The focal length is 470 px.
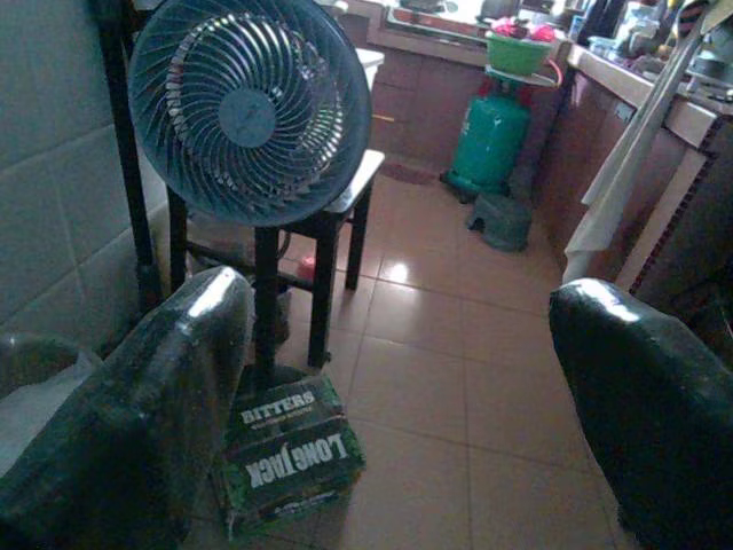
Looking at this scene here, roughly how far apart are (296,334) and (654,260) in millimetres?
834

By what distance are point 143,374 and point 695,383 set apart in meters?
0.07

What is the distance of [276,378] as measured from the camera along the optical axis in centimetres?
87.9

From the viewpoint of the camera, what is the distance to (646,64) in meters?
1.35

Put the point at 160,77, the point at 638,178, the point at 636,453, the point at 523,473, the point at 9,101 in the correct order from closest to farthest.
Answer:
the point at 636,453, the point at 160,77, the point at 9,101, the point at 523,473, the point at 638,178

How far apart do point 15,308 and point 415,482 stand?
72.4 cm

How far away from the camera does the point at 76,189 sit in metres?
0.78

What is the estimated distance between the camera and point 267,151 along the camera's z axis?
1.577ft

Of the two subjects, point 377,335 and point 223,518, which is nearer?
point 223,518

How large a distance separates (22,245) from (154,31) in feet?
1.50

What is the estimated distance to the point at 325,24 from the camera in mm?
444

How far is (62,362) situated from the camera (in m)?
0.56

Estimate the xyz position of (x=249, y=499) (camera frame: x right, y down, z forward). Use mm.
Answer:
(-176, 336, 685)

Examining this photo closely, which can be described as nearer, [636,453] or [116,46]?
[636,453]

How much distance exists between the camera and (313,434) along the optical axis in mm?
761

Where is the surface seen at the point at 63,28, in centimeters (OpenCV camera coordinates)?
(-45.5, -36.5, 68.8)

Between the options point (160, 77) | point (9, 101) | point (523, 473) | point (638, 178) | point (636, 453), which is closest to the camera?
point (636, 453)

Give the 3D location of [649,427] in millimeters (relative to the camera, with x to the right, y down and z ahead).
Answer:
(42, 23, 68)

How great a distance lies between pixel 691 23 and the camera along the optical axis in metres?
0.94

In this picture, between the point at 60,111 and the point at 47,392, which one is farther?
the point at 60,111

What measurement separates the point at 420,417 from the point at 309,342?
28.4 cm

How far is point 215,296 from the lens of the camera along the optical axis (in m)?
0.08

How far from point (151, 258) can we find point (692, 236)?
3.682 ft
